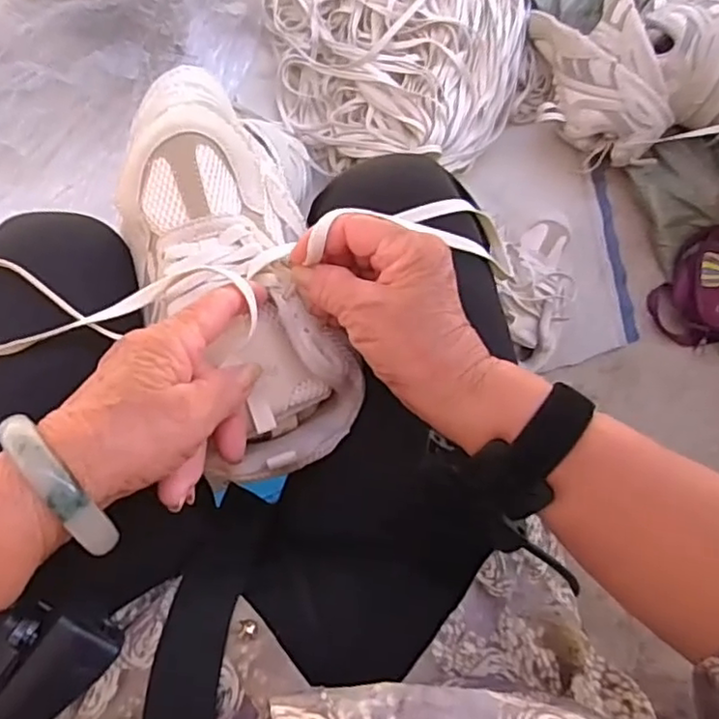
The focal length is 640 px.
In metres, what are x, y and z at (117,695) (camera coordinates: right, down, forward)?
(-0.107, 0.147, 0.284)

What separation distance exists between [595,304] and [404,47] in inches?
15.97

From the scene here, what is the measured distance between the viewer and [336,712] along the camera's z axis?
0.214 metres

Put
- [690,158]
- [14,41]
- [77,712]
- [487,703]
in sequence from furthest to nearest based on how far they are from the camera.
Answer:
[690,158] > [14,41] > [77,712] > [487,703]

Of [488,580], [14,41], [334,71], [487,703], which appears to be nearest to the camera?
[487,703]

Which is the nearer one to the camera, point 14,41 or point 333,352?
point 333,352

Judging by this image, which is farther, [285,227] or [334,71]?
[334,71]

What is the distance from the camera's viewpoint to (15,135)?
545 millimetres

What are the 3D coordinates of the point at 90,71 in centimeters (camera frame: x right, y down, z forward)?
(-24.5, -26.2, 55.6)

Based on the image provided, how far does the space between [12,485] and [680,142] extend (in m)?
0.912

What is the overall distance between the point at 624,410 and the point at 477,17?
534 millimetres

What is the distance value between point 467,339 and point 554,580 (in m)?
0.163

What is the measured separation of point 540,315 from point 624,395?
234mm

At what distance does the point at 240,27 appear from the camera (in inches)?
27.35

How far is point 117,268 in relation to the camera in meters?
0.395

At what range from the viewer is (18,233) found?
0.372m

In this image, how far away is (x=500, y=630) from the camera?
324mm

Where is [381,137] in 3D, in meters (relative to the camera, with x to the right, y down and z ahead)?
(0.024, -0.260, 0.740)

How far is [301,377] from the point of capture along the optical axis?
34.6 centimetres

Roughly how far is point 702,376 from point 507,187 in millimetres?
356

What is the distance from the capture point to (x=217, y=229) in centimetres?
34.8

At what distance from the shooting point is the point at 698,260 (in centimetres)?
86.2

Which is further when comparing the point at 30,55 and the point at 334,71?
the point at 334,71
